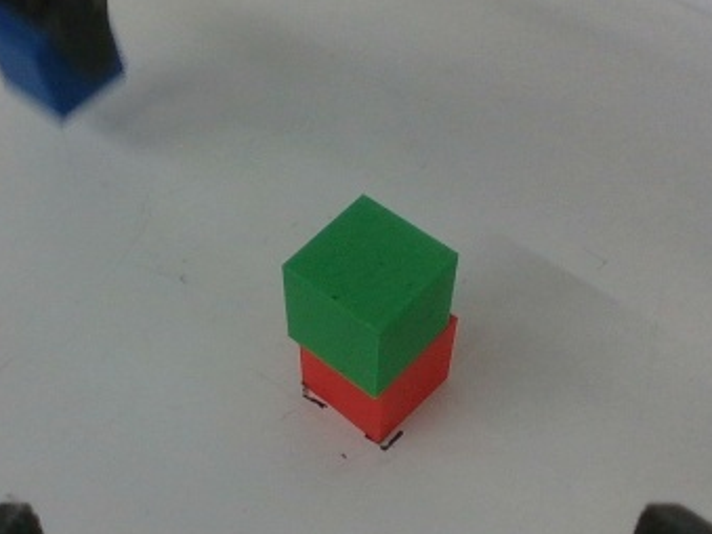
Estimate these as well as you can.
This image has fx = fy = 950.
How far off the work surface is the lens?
The lens's height over the work surface is 404 mm.
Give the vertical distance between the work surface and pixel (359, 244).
Pixel (359, 244) is 99 mm above the work surface.
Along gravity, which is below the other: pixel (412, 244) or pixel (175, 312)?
Of pixel (412, 244) and pixel (175, 312), pixel (175, 312) is lower.
